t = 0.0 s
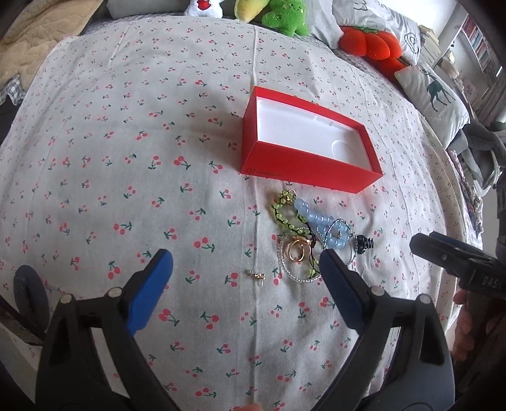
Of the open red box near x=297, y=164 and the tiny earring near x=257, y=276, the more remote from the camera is the open red box.
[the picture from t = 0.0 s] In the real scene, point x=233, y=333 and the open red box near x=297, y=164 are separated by 17.5 cm, point to point.
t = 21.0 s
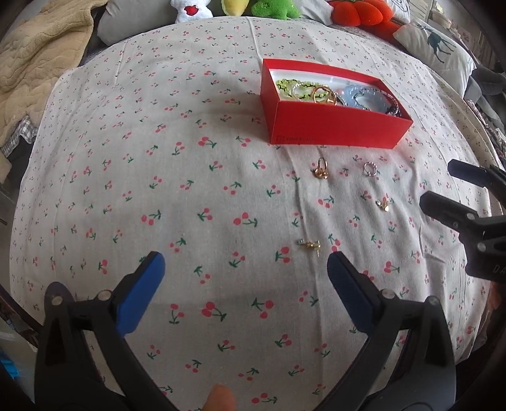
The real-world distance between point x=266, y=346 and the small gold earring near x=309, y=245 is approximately 8.5 cm.
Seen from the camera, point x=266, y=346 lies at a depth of 10.8 cm.
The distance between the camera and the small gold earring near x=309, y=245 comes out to 14.6 cm.
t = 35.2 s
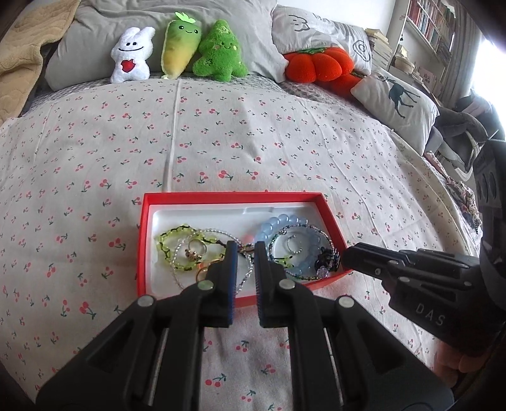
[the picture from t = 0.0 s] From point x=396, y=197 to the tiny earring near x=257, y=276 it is 29.1 cm.
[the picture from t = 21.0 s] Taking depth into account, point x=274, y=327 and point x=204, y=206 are 10.9 cm apart.
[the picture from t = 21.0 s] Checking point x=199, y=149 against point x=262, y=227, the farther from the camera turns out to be point x=199, y=149.
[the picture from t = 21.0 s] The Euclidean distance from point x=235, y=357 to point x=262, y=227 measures 10.5 cm.
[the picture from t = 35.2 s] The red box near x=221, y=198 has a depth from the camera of 17.4 cm.
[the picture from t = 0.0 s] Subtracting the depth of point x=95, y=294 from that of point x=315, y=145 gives 9.6 cm.
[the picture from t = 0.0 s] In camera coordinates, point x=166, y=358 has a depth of 11.5 cm.
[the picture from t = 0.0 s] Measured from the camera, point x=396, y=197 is 27.2 cm away.
